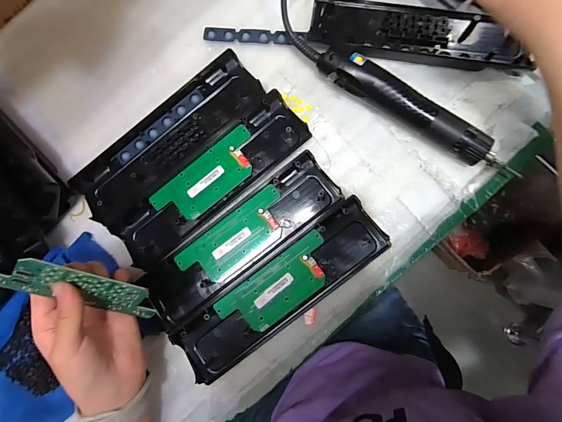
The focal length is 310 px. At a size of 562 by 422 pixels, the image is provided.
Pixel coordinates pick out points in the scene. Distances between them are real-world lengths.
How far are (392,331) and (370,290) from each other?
231 mm

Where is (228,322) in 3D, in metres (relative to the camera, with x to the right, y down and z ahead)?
(-0.057, 0.120, 0.328)

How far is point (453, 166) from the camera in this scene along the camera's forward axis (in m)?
0.336

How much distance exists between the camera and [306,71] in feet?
1.199

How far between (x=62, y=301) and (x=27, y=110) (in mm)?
294

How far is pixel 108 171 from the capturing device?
1.223ft

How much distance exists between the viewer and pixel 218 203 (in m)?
0.350

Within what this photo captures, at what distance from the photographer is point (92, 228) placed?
36.9cm

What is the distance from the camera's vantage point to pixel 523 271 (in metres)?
0.847

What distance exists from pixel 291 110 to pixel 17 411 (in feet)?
1.481

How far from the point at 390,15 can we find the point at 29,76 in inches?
18.52

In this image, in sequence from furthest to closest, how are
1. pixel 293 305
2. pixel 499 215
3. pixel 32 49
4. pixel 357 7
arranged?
pixel 499 215
pixel 32 49
pixel 357 7
pixel 293 305

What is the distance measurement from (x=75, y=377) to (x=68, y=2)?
0.472 metres

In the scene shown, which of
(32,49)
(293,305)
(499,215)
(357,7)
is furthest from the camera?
(499,215)

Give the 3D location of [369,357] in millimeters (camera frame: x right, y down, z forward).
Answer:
(127, 208, 436)

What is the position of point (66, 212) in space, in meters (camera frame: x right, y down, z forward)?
(-0.260, 0.002, 0.370)

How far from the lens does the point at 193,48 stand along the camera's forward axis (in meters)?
0.381

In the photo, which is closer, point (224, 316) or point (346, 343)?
point (224, 316)

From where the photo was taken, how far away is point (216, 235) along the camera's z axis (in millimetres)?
343

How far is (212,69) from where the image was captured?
0.362 metres

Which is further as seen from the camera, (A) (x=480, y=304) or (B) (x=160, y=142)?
(A) (x=480, y=304)

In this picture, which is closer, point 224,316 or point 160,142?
point 224,316

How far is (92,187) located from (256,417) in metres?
0.421
